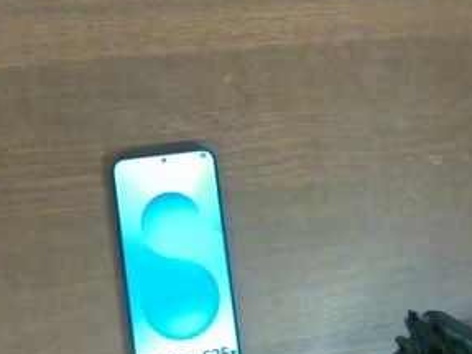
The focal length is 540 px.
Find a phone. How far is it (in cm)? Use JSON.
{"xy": [168, 188], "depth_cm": 37.8}
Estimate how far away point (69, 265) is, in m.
0.371
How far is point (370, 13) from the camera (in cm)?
43.2
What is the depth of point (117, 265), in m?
0.377
